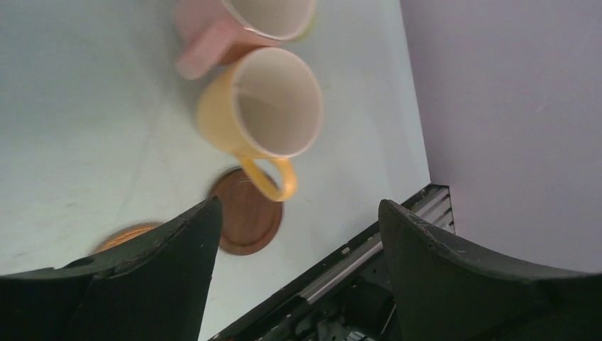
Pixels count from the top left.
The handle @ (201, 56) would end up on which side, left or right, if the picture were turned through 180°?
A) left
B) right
B
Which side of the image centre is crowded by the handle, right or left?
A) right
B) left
B
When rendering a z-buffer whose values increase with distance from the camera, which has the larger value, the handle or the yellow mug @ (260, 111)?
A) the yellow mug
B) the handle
A
